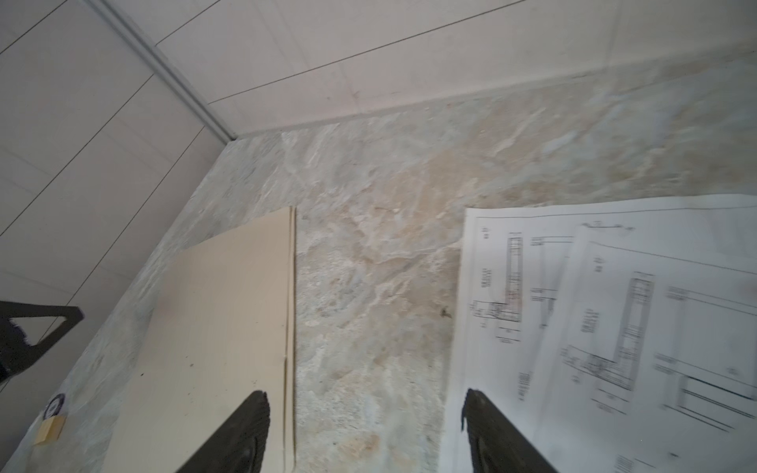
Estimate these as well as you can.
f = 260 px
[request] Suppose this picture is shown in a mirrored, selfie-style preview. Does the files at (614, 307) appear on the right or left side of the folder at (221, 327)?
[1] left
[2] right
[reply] 1
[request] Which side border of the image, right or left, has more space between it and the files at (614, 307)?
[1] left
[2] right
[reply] 1
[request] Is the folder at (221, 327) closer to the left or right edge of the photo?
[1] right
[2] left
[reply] 2
